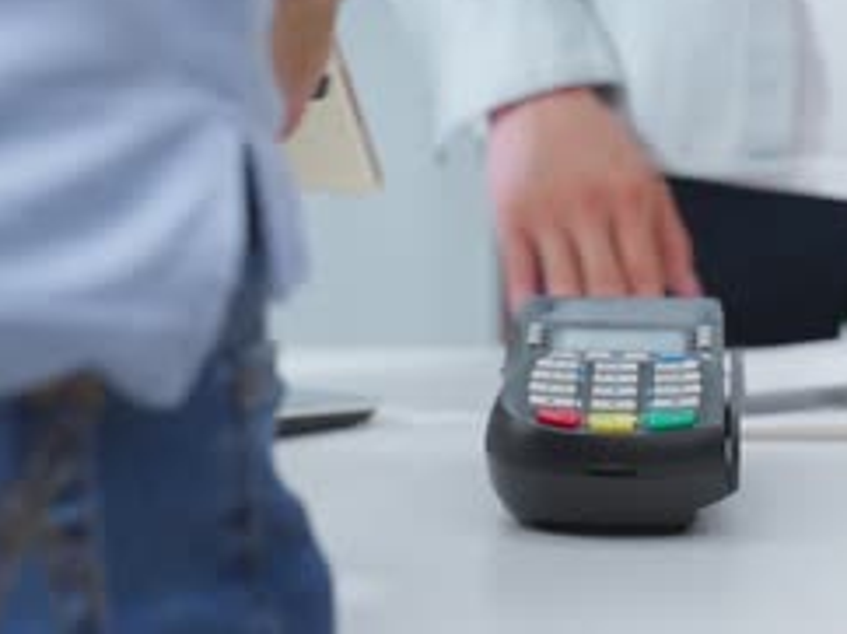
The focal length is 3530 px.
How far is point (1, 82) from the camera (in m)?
0.848
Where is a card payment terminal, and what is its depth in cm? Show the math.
Position in the image: (614, 415)
Endpoints: (491, 471), (729, 362)
Size in the image = √((729 - 491)² + (471 - 362)²) = 262 px
Physical size ≈ 9.0 cm
Distance = focal length × physical size / size in the image = 3530 × 9.0 / 262 = 121.3 cm
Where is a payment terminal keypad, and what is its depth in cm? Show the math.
Position in the image: (614, 390)
Endpoints: (530, 390), (701, 394)
Size in the image = √((701 - 530)² + (394 - 390)²) = 171 px
Physical size ≈ 6.0 cm
Distance = focal length × physical size / size in the image = 3530 × 6.0 / 171 = 123.9 cm
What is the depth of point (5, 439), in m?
0.857
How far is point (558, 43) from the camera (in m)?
1.644
